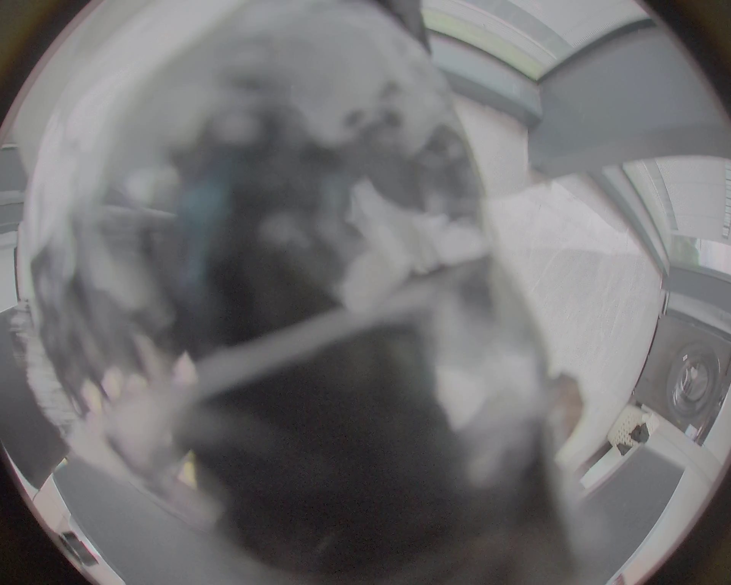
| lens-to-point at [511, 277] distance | 269 millimeters. |
